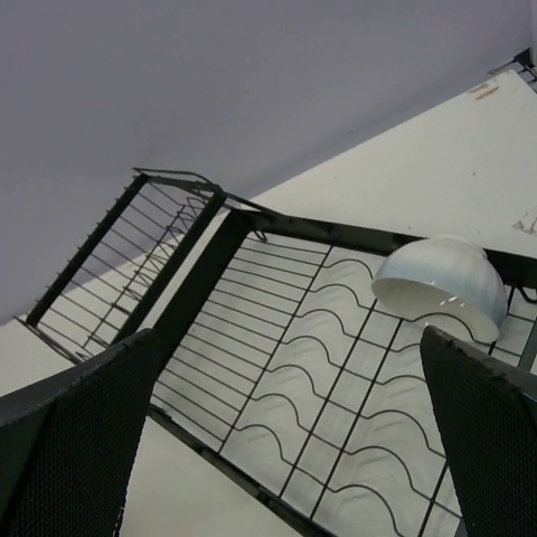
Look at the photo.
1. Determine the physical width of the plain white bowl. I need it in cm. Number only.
10.4
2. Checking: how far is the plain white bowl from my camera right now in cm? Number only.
33.8
